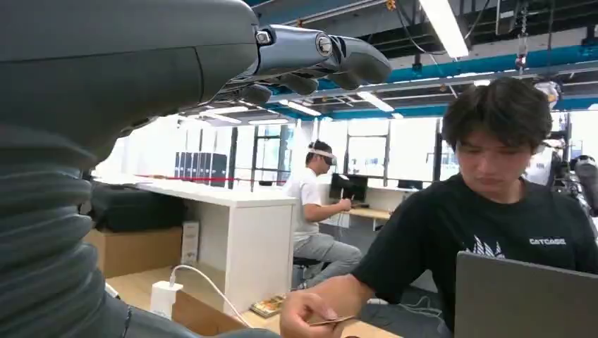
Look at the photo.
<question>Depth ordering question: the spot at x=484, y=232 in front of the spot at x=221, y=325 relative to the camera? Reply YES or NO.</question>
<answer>NO.</answer>
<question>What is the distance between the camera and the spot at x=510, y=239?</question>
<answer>57.0 centimetres.</answer>
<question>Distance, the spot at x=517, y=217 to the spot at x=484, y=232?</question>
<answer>7.2 centimetres.</answer>
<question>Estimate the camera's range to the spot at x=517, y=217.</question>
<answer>58.3 centimetres.</answer>
